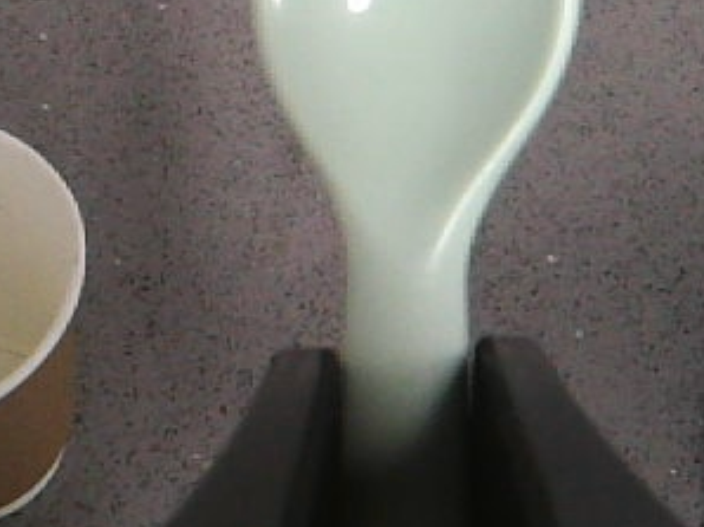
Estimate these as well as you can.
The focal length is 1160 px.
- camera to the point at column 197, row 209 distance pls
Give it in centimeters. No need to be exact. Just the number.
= 46
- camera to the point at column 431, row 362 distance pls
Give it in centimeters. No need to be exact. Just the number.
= 11
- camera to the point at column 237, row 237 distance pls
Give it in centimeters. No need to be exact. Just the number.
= 46
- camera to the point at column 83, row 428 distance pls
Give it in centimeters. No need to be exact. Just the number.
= 41
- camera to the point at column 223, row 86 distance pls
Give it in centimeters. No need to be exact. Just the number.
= 49
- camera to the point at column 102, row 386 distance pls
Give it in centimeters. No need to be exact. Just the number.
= 42
